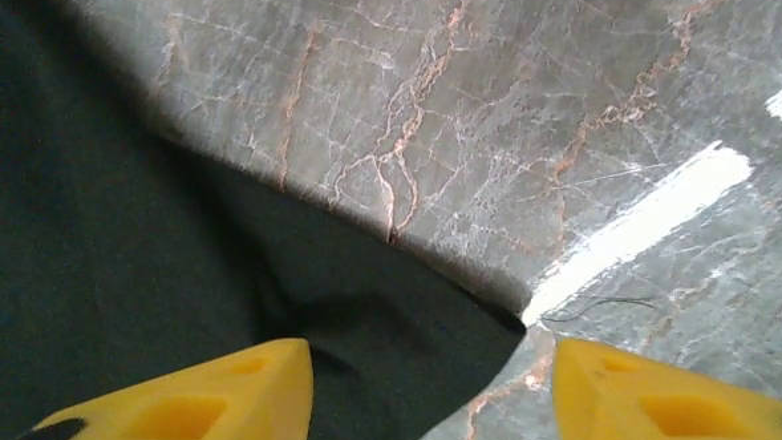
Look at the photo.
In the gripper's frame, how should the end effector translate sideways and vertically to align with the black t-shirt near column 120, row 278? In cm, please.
Go 12 cm left and 6 cm down.
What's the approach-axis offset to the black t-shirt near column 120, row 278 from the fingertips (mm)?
Around 94 mm to go.
